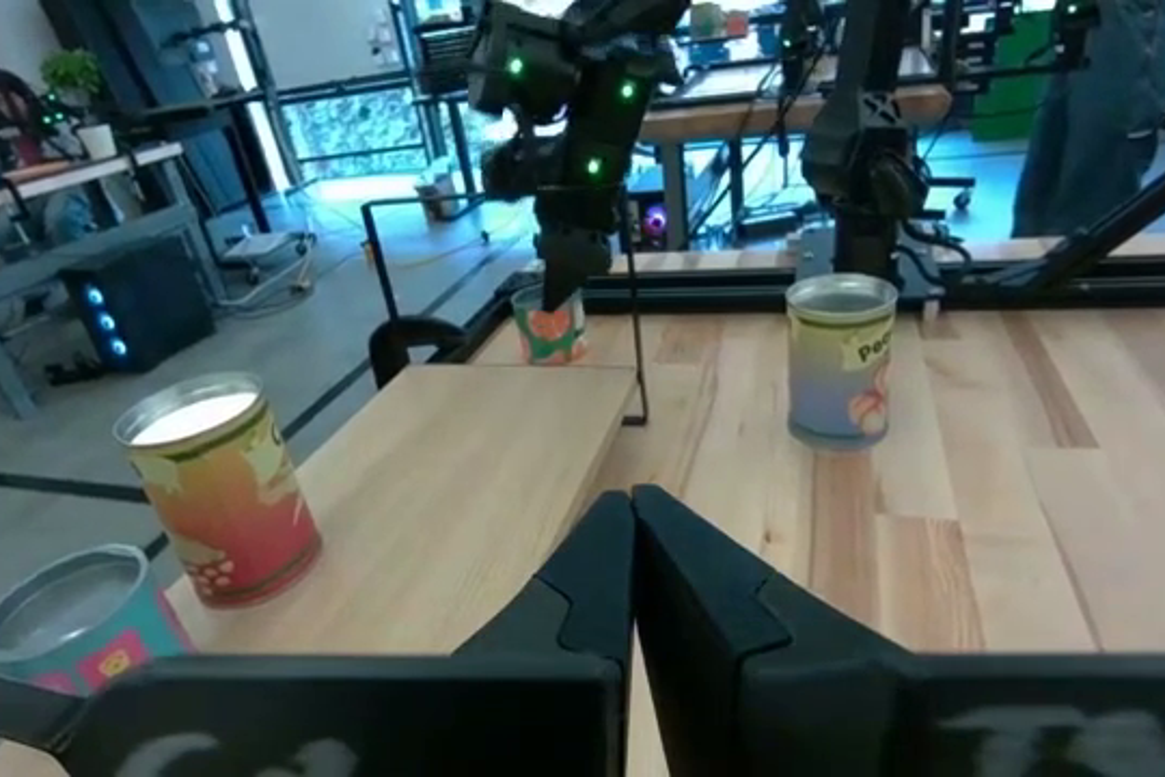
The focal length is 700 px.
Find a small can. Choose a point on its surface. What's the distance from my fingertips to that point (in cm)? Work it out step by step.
Where the fingertips would meet: at (625, 516), depth ≈ 11.0 cm
Small can: at (840, 303), depth ≈ 45.8 cm
Forward = object depth - fingertip depth = 45.8 - 11.0 = 34.8 cm
Right of the fingertips ≈ 17.4 cm
Down from the fingertips ≈ -7.9 cm
Distance = √(forward² + right² + down²) = √(34.8² + 17.4² + (-7.9)²) = 39.7 cm
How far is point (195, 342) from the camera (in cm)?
324.6
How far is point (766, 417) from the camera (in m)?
0.516
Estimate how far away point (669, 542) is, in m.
0.084
